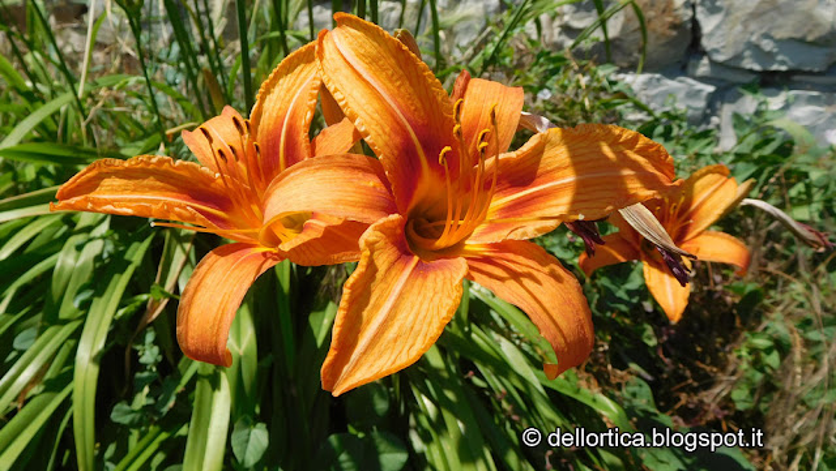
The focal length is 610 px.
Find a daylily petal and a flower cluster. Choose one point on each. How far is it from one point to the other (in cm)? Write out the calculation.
Daylily petal: pixel (574, 179), depth ≈ 19.8 cm
Flower cluster: pixel (392, 202), depth ≈ 19.3 cm
Difference in the image plane ≈ 5.9 cm
Depth difference = 19.8 - 19.3 = 0.5 cm
Distance = √(difference in the image plane² + depth difference²) = √(5.9² + 0.5²) = 5.9 cm
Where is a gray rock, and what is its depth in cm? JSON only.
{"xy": [672, 93], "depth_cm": 68.1}
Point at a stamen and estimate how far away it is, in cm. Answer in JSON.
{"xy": [448, 195], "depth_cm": 19.9}
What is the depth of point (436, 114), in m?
0.20
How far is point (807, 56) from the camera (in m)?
0.64
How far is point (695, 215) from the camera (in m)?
0.32
